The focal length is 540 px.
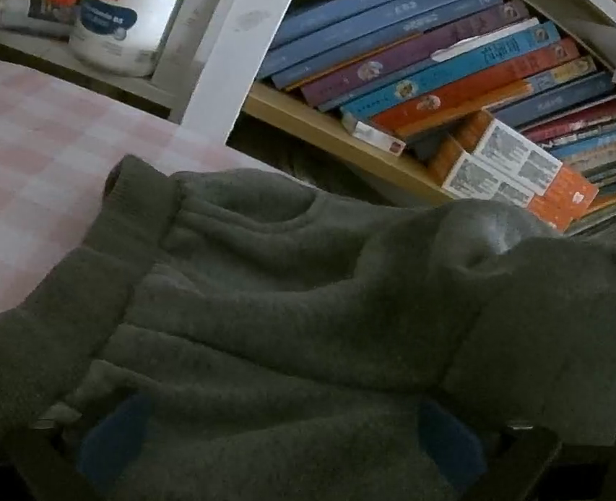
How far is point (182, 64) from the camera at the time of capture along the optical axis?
0.448m

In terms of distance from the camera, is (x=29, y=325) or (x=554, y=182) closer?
(x=29, y=325)

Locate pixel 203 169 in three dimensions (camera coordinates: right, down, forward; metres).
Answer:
(-0.070, -0.054, 0.354)

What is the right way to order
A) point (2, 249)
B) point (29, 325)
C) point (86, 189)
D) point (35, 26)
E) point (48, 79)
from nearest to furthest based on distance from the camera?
point (29, 325) < point (2, 249) < point (86, 189) < point (48, 79) < point (35, 26)

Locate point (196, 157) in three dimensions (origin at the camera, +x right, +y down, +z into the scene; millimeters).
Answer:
(-77, -65, 363)

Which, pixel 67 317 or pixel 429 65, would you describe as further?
pixel 429 65

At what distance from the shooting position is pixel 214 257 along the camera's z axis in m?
0.200

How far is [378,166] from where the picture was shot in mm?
450

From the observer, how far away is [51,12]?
1.427 feet

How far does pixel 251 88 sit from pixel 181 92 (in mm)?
62

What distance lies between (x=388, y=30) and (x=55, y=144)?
31.2cm

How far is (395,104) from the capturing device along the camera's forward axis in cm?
48.6

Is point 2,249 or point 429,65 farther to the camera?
point 429,65

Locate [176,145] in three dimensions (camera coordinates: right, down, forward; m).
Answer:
(-0.091, -0.074, 0.365)

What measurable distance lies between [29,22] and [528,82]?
1.597 ft

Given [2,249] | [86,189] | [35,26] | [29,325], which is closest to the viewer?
[29,325]

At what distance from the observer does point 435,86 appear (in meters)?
0.481

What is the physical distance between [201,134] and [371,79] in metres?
0.171

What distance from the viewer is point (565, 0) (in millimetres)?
525

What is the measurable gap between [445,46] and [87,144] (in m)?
0.332

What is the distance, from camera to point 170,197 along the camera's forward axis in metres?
0.221

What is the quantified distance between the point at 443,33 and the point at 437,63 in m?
0.030

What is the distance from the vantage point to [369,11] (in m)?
0.452
